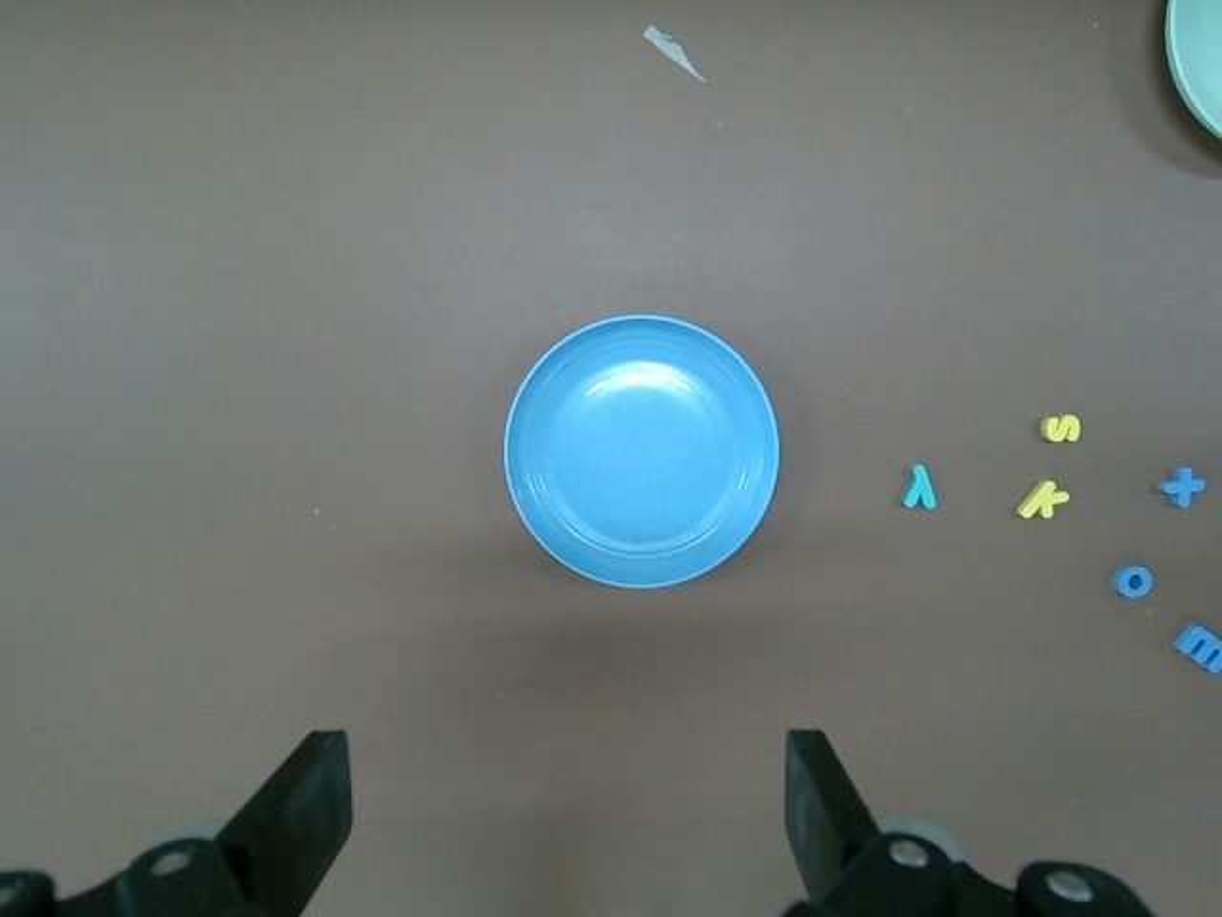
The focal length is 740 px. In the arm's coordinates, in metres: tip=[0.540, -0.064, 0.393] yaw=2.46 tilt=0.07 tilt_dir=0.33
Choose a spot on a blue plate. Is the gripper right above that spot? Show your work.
Blue plate: at (642, 447)
Going straight down, the gripper lands at: (624, 470)
Gap right in the image: about 0.013 m
Gap up in the image: about 0.017 m
Image right, in the arm's axes = (cos(yaw), sin(yaw)) = (cos(2.46), sin(2.46)) = (-0.777, 0.630)
Image up, in the arm's axes = (-sin(yaw), cos(yaw)) = (-0.630, -0.777)
Move = gap right * image right + gap up * image up = 0.013 * (-0.777, 0.630) + 0.017 * (-0.630, -0.777) = (-0.021, -0.005) m
New position = tip + move = (0.540, -0.064) + (-0.021, -0.005) = (0.519, -0.069) m
Length of the move = sqrt((-0.021)^2 + (-0.005)^2) = 0.022 m
Lined up (within 0.02 m)? 0.022 >= 0.02, so no
